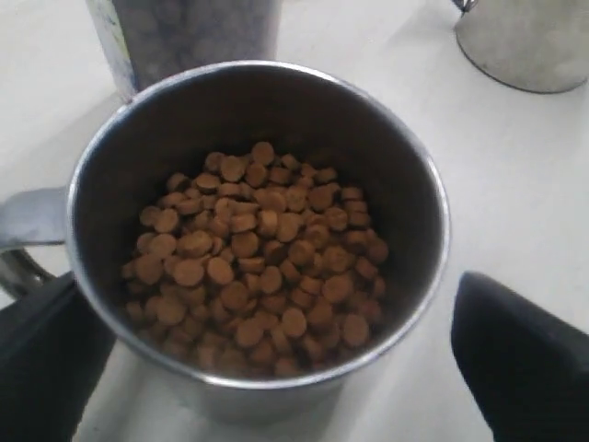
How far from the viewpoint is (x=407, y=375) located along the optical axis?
15.3 centimetres

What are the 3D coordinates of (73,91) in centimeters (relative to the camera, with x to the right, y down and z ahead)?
(-9.9, -4.9, 20.5)

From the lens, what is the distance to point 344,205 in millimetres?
127

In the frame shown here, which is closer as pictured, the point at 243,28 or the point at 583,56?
the point at 243,28

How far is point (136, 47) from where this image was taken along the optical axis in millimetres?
144

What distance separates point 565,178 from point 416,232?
5.45 inches

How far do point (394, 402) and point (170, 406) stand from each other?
0.233ft

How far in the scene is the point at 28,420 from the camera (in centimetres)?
8.2

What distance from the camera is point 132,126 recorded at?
10.6 centimetres

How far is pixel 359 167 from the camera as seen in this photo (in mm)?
125

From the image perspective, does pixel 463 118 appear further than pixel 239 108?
Yes

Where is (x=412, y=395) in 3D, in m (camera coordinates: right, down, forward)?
(0.039, 0.064, 0.150)

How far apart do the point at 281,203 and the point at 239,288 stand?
2.7cm

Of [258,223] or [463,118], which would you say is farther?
[463,118]

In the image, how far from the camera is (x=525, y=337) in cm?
9.1

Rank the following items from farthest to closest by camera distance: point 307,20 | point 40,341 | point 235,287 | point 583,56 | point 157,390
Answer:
point 307,20 → point 583,56 → point 157,390 → point 235,287 → point 40,341

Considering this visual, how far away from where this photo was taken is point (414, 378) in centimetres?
15.3

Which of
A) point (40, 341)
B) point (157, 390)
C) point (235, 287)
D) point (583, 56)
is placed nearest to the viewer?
point (40, 341)

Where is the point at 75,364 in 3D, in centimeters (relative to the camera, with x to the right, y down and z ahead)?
(-4.7, 3.5, 9.9)

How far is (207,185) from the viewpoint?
0.127 meters

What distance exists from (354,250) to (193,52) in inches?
3.17

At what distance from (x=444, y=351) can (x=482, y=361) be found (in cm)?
5.5
